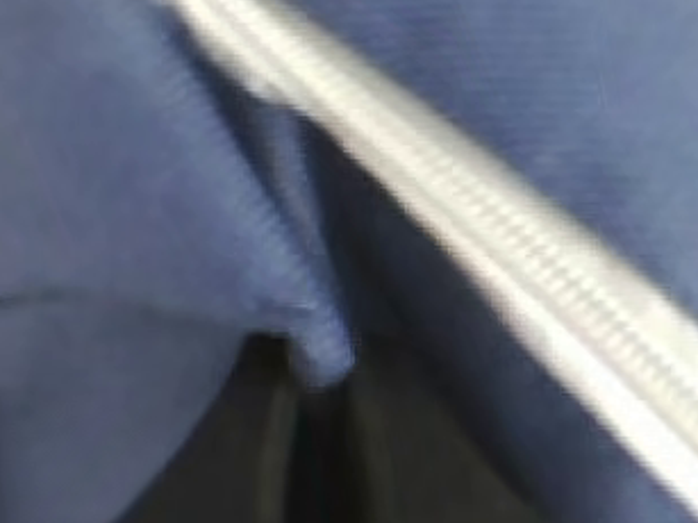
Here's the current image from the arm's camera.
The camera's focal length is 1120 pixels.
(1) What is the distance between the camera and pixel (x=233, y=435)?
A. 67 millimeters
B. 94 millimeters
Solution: B.
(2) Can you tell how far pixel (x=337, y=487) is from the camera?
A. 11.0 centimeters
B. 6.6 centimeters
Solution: A.
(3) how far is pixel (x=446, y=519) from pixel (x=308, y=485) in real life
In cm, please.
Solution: 3.0 centimeters
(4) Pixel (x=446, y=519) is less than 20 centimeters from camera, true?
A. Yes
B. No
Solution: A.
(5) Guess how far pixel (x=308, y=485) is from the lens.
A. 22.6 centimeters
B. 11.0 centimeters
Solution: B.
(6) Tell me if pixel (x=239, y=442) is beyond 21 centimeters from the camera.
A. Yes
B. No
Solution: B.
